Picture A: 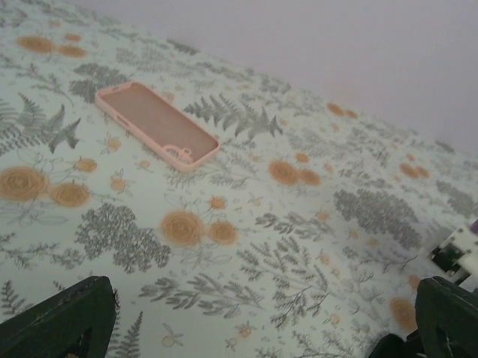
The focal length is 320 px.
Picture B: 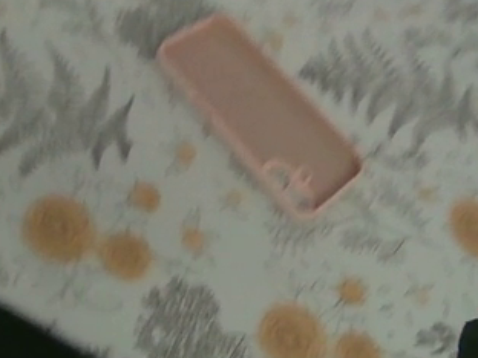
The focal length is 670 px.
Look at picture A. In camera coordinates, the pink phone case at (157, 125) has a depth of 40.4 cm.
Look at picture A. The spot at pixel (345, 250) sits 37.6 cm from the camera.
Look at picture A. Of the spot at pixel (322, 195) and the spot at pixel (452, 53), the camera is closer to the spot at pixel (322, 195).
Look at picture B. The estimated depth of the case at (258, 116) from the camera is 45.2 cm.
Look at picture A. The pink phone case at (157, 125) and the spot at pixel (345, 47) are 37.9 cm apart.
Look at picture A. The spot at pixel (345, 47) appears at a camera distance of 57.2 cm.
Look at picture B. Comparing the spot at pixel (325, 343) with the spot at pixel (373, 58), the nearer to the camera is the spot at pixel (325, 343).
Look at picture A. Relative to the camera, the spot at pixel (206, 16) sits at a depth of 54.6 cm.
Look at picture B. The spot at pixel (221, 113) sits 44.3 cm from the camera.
